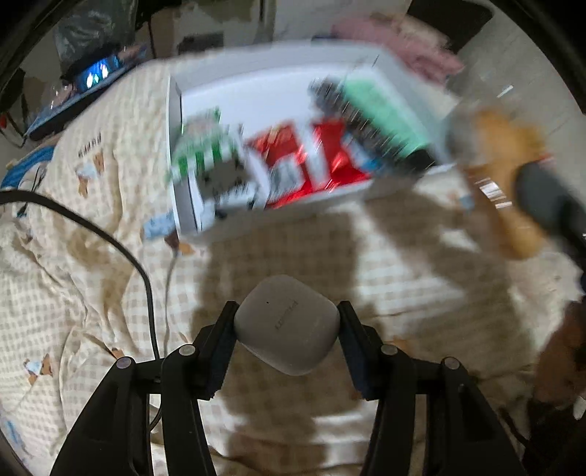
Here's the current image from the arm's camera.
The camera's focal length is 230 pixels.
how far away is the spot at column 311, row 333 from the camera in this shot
90mm
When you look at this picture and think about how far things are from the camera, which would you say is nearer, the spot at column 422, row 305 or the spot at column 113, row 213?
The spot at column 422, row 305
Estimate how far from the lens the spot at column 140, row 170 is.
188mm
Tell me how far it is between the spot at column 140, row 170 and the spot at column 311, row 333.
225mm
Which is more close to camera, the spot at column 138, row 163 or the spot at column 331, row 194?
The spot at column 331, row 194
